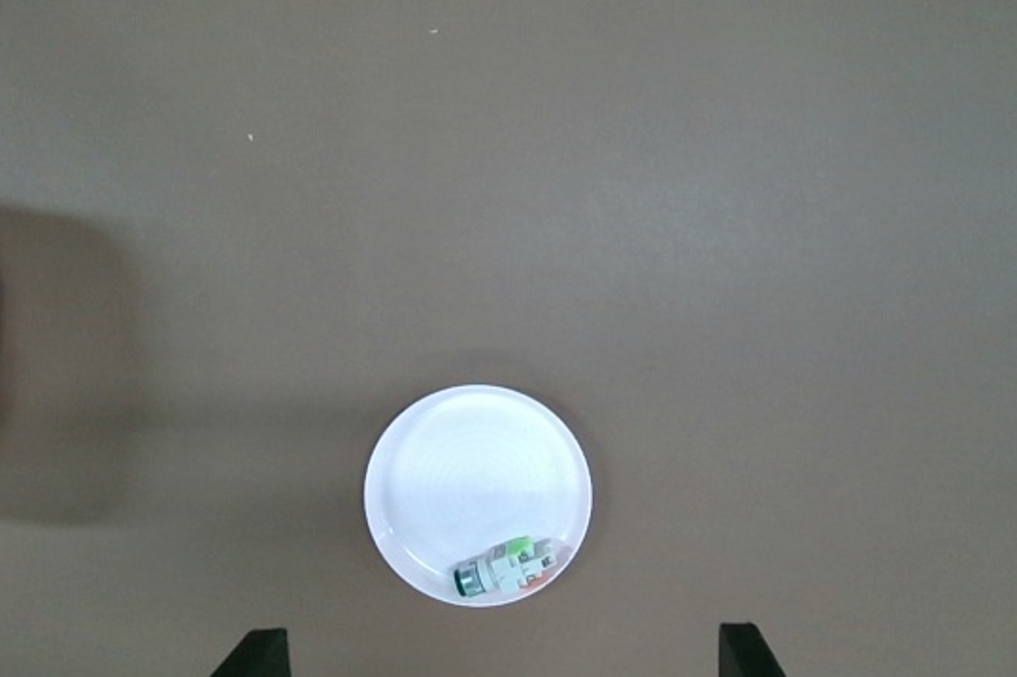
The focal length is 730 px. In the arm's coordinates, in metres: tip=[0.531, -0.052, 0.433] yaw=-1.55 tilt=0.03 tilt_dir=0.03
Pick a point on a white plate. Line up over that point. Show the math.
White plate: at (476, 470)
Where the gripper would land: (534, 401)
Error right in the image: about -0.049 m
Error up in the image: about -0.058 m
Image right, in the arm's axes = (cos(yaw), sin(yaw)) = (cos(-1.55), sin(-1.55)) = (0.021, -1.000)
Image up, in the arm's axes = (-sin(yaw), cos(yaw)) = (1.000, 0.021)
Move = error right * image right + error up * image up = -0.049 * (0.021, -1.000) + (-0.058) * (1.000, 0.021) = (-0.059, 0.048) m
Goal = tip + move = (0.531, -0.052) + (-0.059, 0.048) = (0.472, -0.004) m
Length of the move = sqrt((-0.059)^2 + 0.048^2) = 0.076 m
Lined up before moving (within 0.02 m)? 0.076 >= 0.02, so no
